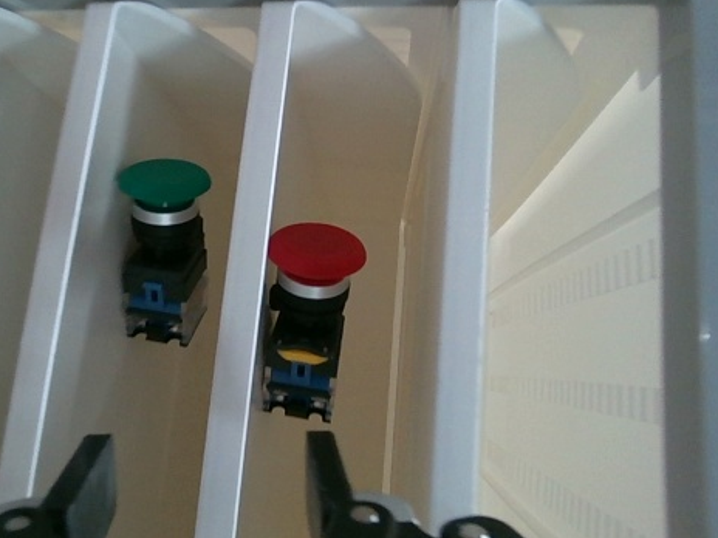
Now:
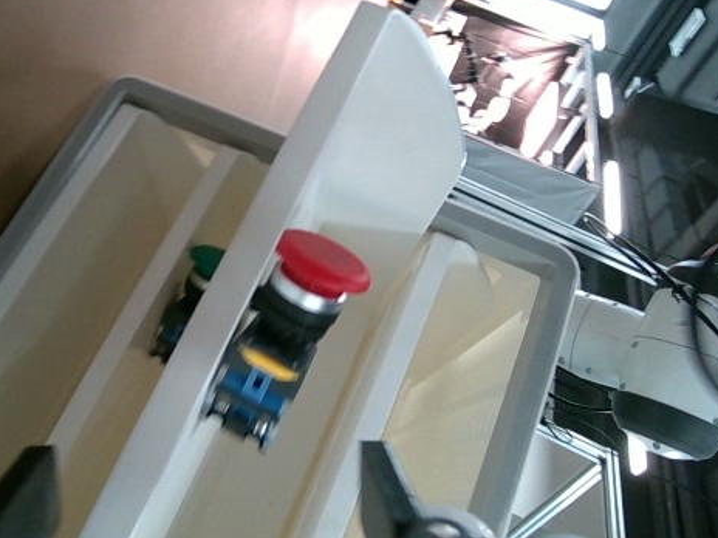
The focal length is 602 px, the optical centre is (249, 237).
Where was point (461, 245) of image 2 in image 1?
[507, 4]
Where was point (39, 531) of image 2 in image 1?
on the gripper
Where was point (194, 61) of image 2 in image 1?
out of view
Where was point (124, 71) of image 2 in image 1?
out of view
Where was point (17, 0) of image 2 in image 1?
out of view
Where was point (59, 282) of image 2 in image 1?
out of view
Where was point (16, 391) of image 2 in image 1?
out of view
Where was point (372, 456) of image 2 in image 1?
on the gripper
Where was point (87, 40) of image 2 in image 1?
out of view
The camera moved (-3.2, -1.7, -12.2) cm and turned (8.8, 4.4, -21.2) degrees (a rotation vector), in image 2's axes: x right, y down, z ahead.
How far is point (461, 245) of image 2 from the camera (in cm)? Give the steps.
Same point in image 1: (507, 4)
Lens distortion: small
With the camera's turn undone = (507, 4) rotated by (-8.8, -4.4, 21.2) degrees = (493, 201)
Parallax in y = 201 − 245 = -44 px
Pixels from centre = 201 − 237 = -36 px
Depth = (focal length × move down − pixels from centre × move ahead) ÷ parallax = (602 × (-1.7) − (-36) × (-12.2)) ÷ (-44) = (-1023.4 − 439.2) ÷ (-44) = -1462.6 ÷ (-44) = 33.2 cm
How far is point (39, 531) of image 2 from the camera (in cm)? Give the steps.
Same point in image 1: it moves with the camera, so can't triangulate
Depth by eye ≈ 13.9 cm
